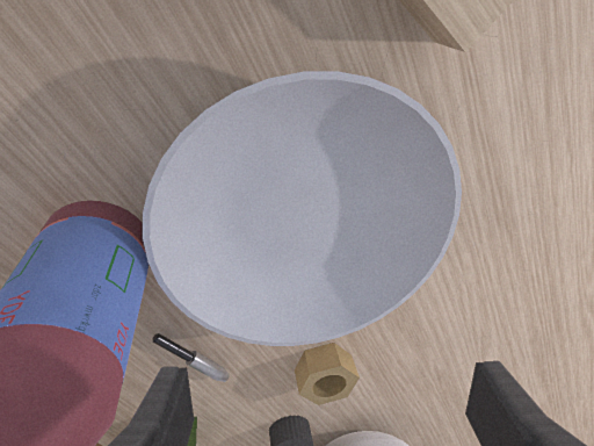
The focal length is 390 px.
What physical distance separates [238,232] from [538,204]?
0.617ft

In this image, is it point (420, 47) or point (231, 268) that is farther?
point (231, 268)

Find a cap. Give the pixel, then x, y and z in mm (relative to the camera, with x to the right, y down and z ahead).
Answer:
(290, 432), at (-5, 167, 311)

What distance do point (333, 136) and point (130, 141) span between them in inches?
3.76

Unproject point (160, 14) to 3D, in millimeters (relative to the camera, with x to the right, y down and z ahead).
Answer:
(-54, -83, 156)

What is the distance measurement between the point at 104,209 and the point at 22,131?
0.153 feet

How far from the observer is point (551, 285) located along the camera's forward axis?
0.954 ft

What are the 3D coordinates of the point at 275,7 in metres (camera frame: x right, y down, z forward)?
(-0.009, -0.089, 0.162)

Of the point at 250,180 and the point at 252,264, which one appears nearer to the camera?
the point at 250,180

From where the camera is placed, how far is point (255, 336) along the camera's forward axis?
0.23 m

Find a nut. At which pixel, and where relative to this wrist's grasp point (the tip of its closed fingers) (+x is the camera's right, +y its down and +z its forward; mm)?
(321, 366), offset (8, 53, 163)

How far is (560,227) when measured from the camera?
26.0 centimetres

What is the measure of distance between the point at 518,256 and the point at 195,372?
0.778ft

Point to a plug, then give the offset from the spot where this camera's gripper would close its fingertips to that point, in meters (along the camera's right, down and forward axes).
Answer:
(193, 359), offset (-0.077, 0.044, 0.150)

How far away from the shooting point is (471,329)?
30.3 centimetres

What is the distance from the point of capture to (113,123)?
0.574ft

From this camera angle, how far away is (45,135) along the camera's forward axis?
6.80 inches

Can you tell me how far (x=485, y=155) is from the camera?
0.22m

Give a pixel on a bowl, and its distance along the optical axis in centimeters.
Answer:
(302,208), 21.2 centimeters

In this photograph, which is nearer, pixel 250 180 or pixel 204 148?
pixel 204 148

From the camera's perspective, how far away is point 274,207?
208 millimetres

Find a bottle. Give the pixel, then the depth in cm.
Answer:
(70, 326), 13.0 cm
